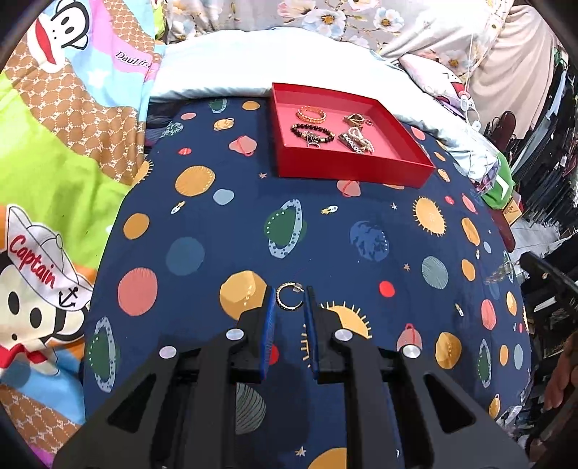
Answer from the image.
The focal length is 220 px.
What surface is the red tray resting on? It is resting on a dark navy cloth printed with planets, suns and stars.
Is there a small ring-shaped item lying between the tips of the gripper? Yes, a small gold-coloured ring-shaped item is lying between the gripper tips.
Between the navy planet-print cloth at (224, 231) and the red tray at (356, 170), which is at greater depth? red tray
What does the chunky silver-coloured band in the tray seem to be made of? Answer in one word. Metal
